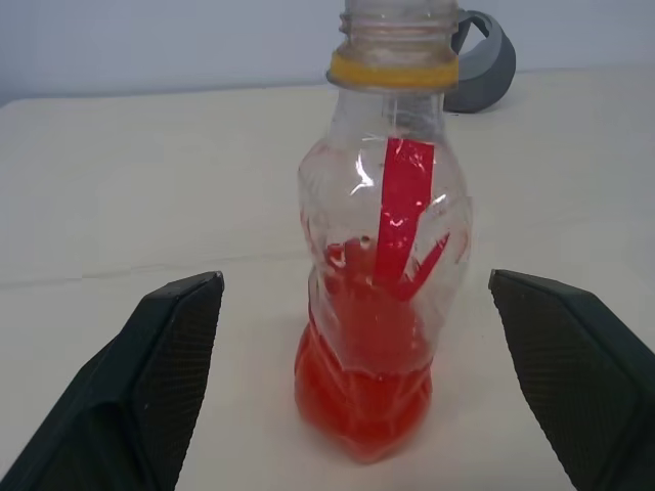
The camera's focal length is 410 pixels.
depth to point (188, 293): 8.1cm
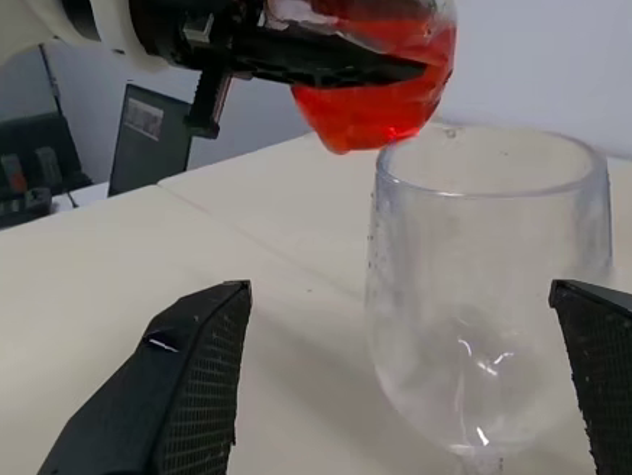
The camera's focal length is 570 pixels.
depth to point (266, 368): 36.4cm
